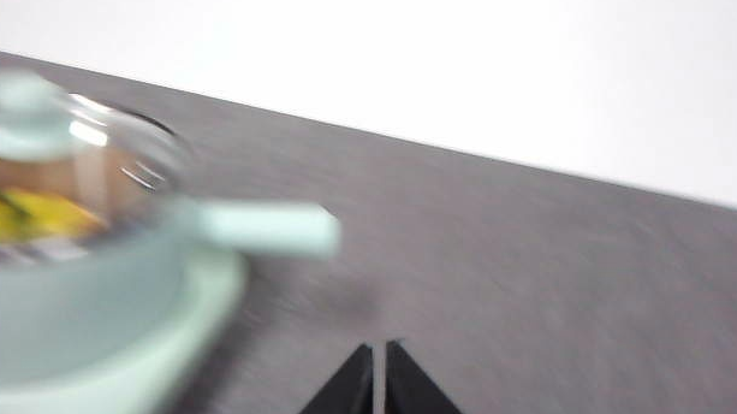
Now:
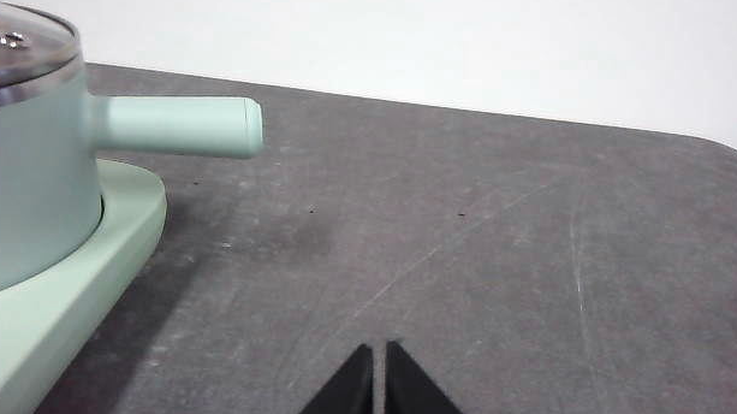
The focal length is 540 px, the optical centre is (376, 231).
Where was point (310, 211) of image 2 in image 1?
[364, 275]
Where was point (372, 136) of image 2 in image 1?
[425, 191]
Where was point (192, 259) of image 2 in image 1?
[257, 318]
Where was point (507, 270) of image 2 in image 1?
[539, 358]
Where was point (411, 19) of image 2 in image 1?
[474, 79]
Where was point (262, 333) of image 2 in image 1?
hidden
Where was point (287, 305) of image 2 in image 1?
hidden
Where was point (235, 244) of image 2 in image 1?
[296, 307]
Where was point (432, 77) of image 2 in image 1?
[488, 133]
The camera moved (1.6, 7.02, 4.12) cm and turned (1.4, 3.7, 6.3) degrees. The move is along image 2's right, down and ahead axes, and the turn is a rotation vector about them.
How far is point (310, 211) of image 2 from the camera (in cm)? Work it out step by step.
Same point in image 1: (364, 275)
Lens distortion: small
Corrected for the turn = (364, 275) rotated by (-1.4, -3.7, -6.3) degrees = (335, 291)
Disparity in y = 291 - 211 = 80 px
Pixels from centre = 291 - 231 = 60 px
Depth = (focal length × move down - pixels from centre × move ahead) / disparity = (540 × 7.02 - 60 × 4.12) / 80 = (3790.8 - 247.2) / 80 = 3543.6 / 80 = 44.3 cm
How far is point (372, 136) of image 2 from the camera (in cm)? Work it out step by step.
Same point in image 1: (425, 191)
Lens distortion: small
Corrected for the turn = (425, 191) rotated by (-1.4, -3.7, -6.3) degrees = (386, 201)
Disparity in y = 201 - 136 = 65 px
Pixels from centre = 201 - 231 = -30 px
Depth = (focal length × move down - pixels from centre × move ahead) / disparity = (540 × 7.02 - (-30) × 4.12) / 65 = (3790.8 - (-123.6)) / 65 = 3914.4 / 65 = 60.2 cm
